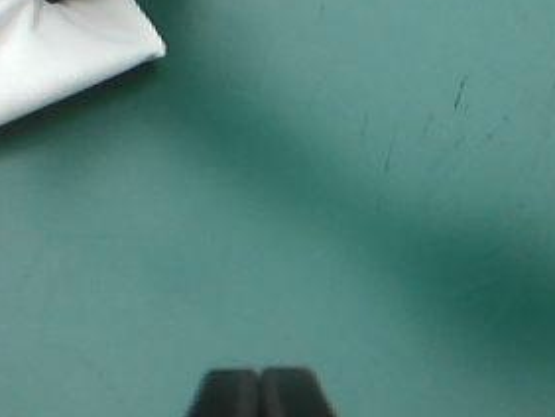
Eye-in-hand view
Compared with the spot at (264, 335), is the spot at (455, 14) farther from the camera?

yep

I want to know how far the spot at (8, 185) is from the spot at (148, 315). Reply in plain English.

Straight-line distance, the spot at (8, 185) to the spot at (148, 315): 3.2 inches.

Can you estimate how far the spot at (109, 199) is from the spot at (107, 404)? Answer in a sentence.

The distance separating the spot at (107, 404) and the spot at (109, 199) is roughly 3.5 inches.

Need the closer of the spot at (107, 404) and the spot at (455, 201) to the camera. Answer in a sentence.

Measured from the camera, the closer of the spot at (107, 404) and the spot at (455, 201) is the spot at (107, 404).

please estimate depth for the spot at (109, 199)
Answer in a sentence.

The depth of the spot at (109, 199) is 16.4 inches.

the depth at the spot at (148, 315)? Answer in a sentence.

The picture puts the spot at (148, 315) at a depth of 15.7 inches.

Give me the range from the camera to the spot at (8, 185). Answer in a sentence.

The camera is separated from the spot at (8, 185) by 16.1 inches.

